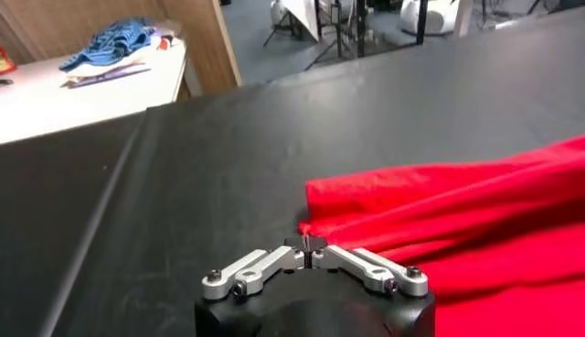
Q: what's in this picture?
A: a robot gripper is over a dark table next to some bright red fabric, with a white table and some equipment in the background.
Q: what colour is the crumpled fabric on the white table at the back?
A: blue
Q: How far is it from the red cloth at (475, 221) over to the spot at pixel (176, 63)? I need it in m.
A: 0.769 m.
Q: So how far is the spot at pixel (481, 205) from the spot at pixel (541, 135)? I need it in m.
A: 0.173 m.
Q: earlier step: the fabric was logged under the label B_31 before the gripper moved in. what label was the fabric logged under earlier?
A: it was logged under the label B_31.
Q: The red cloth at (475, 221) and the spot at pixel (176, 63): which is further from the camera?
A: The spot at pixel (176, 63).
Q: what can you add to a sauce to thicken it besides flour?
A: a cornstarch slurry
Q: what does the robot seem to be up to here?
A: it seems to be handling a piece of red fabric on the table.
